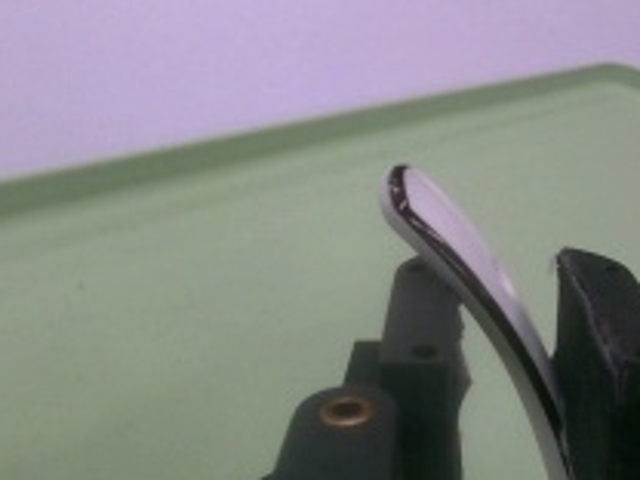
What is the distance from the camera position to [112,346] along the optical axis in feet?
0.57

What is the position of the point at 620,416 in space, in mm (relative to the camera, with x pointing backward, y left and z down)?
(-71, -34, 20)

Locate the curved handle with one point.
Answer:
(453, 223)

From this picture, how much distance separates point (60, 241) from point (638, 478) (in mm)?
165

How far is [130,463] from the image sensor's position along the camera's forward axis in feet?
0.50

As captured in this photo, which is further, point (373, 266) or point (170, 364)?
point (373, 266)

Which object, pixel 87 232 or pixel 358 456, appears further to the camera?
pixel 87 232

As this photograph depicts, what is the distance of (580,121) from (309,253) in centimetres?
18.1

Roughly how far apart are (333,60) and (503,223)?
0.12 metres

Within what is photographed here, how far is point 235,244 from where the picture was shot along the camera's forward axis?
0.680 ft

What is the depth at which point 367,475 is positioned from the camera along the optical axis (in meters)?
0.06

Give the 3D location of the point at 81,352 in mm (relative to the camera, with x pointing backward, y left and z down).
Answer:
(-171, 56, 27)

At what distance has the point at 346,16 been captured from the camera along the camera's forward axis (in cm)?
34.4

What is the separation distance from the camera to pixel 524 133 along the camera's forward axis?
296 mm

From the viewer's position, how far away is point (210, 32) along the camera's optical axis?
0.30 metres

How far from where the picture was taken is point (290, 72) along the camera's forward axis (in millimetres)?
291

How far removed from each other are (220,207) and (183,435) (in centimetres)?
8.0
